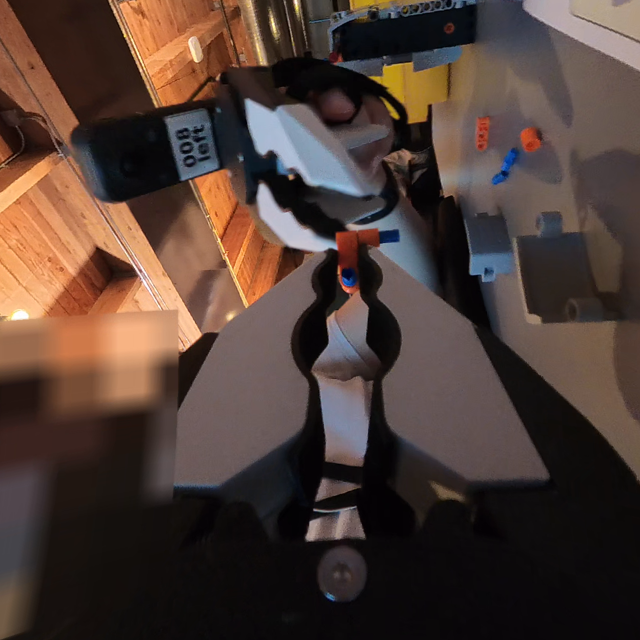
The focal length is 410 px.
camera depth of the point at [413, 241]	40.7 cm.
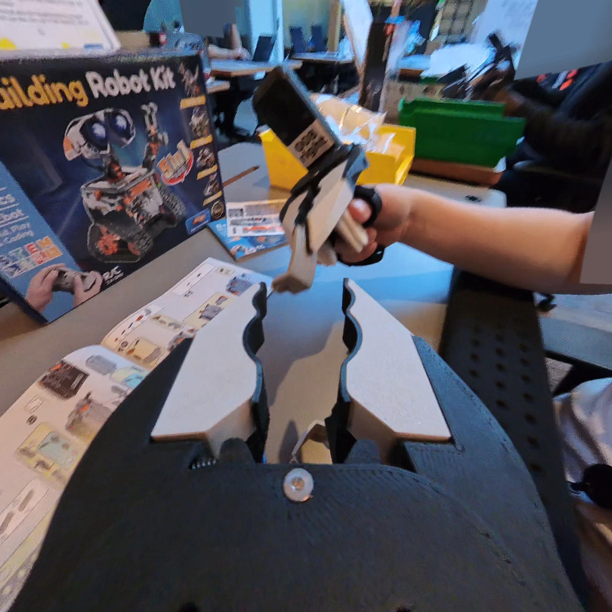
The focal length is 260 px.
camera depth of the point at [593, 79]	69.0 cm.
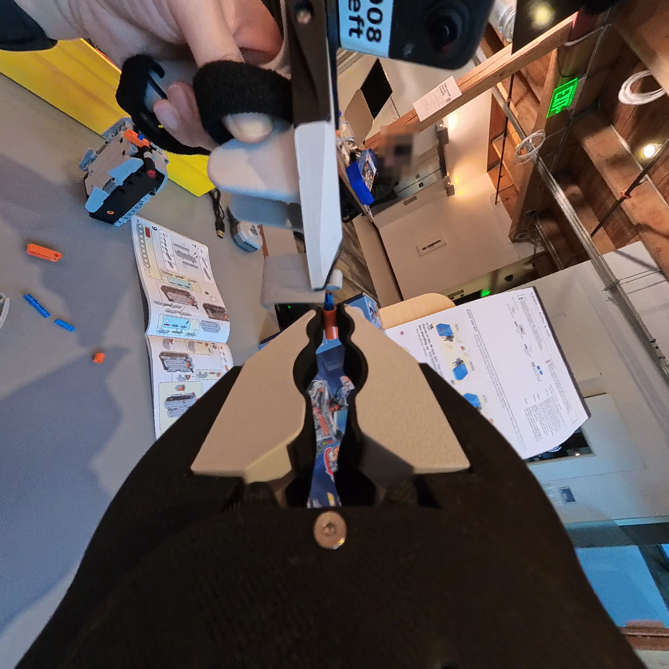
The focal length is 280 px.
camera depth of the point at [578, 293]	378.3 cm.
